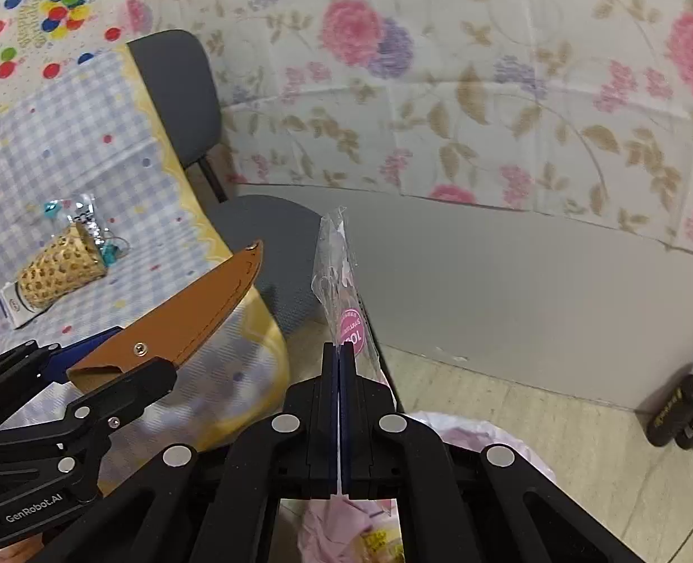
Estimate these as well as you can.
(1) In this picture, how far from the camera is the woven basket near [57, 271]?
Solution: The depth is 14.1 in.
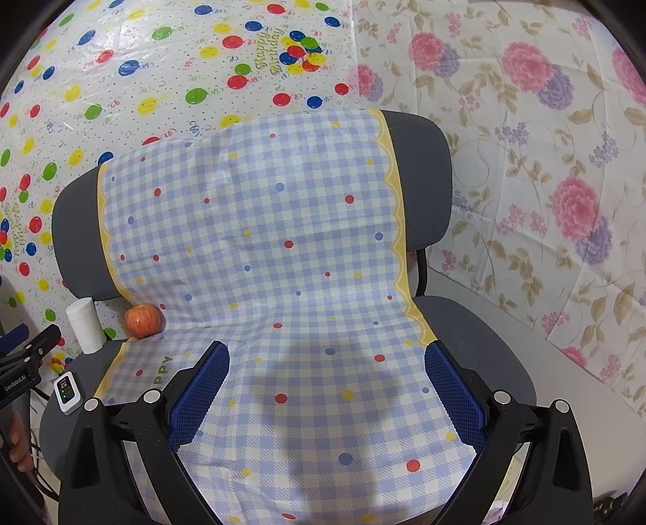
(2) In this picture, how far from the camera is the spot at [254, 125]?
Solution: The depth is 14.3 in.
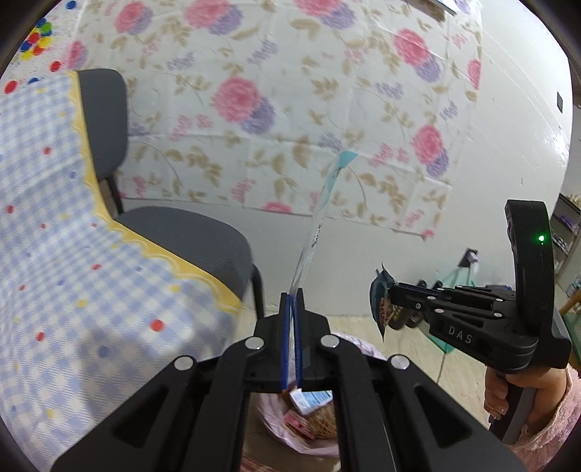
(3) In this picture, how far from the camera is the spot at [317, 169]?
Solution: The depth is 20.5 in.
